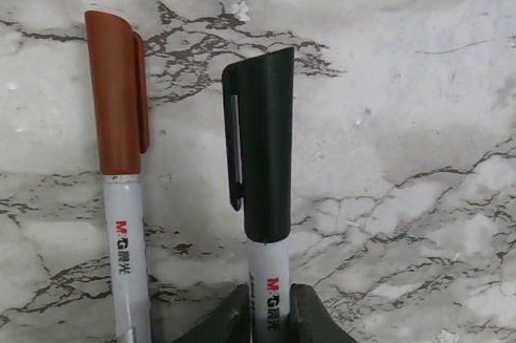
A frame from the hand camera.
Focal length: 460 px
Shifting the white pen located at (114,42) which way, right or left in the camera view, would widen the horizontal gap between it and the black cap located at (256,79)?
left

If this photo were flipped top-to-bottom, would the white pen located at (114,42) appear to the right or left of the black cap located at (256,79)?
left

